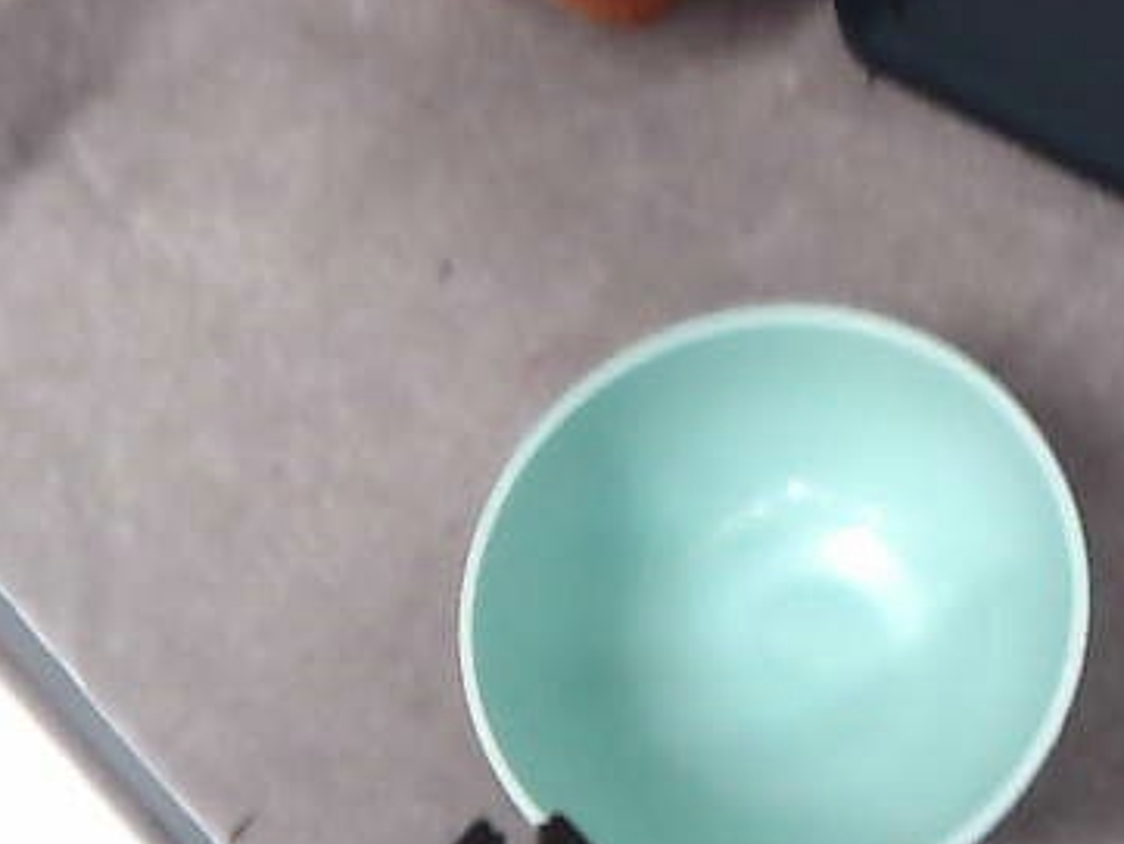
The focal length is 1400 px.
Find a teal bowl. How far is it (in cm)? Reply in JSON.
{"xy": [776, 608], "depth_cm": 31.9}
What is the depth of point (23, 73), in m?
0.48
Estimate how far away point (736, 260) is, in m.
0.36
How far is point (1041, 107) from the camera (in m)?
0.33
